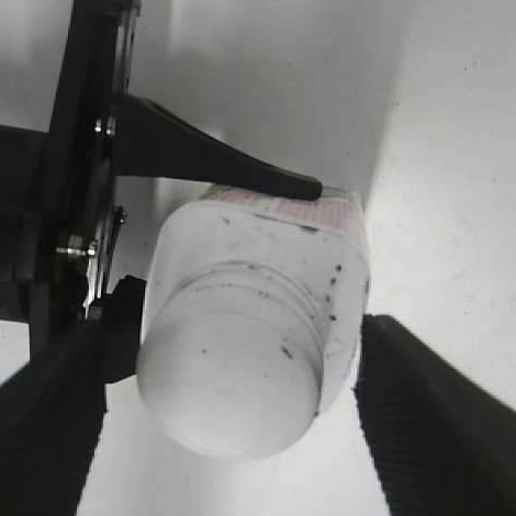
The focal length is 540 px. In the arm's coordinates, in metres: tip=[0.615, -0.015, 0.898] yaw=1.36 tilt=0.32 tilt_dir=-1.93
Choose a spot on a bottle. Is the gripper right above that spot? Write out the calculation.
Bottle: pixel (258, 282)
Spot straight below the gripper: (232, 356)
Gap right in the picture ≈ 0.005 m
Gap up in the picture ≈ 0.019 m
Picture right, in the arm's axes = (cos(yaw), sin(yaw)) = (cos(1.36), sin(1.36)) = (0.209, 0.978)
Picture up, in the arm's axes = (-sin(yaw), cos(yaw)) = (-0.978, 0.209)
Move = gap right × picture right + gap up × picture up = 0.005 × (0.209, 0.978) + 0.019 × (-0.978, 0.209) = (-0.018, 0.009) m
New position = tip + move = (0.615, -0.015) + (-0.018, 0.009) = (0.597, -0.006) m
Length of the move = √((-0.018)² + 0.009²) = 0.02012 m
Lined up (within 0.02 m)? 0.02012 ≥ 0.02, so no
